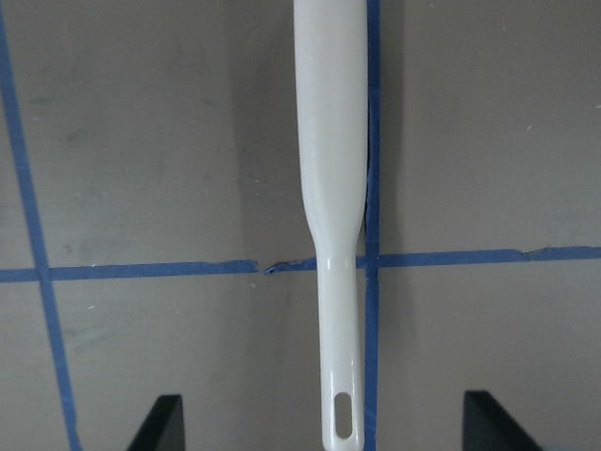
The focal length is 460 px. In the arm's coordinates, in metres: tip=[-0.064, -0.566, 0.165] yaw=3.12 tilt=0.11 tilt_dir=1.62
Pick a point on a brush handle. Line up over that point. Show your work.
Brush handle: pixel (331, 81)
Where the gripper would land: (301, 268)
Error right in the image ~ 0.015 m
Error up in the image ~ 0.122 m
Image right, in the arm's axes = (cos(yaw), sin(yaw)) = (cos(3.12), sin(3.12)) = (-1.000, 0.022)
Image up, in the arm's axes = (-sin(yaw), cos(yaw)) = (-0.022, -1.000)
Move = error right * image right + error up * image up = 0.015 * (-1.000, 0.022) + 0.122 * (-0.022, -1.000) = (-0.018, -0.122) m
Goal = tip + move = (-0.064, -0.566) + (-0.018, -0.122) = (-0.082, -0.688) m
Distance to move = sqrt((-0.018)**2 + (-0.122)**2) = 0.123 m
Lined up before moving (within 0.02 m)? 0.123 >= 0.02, so no
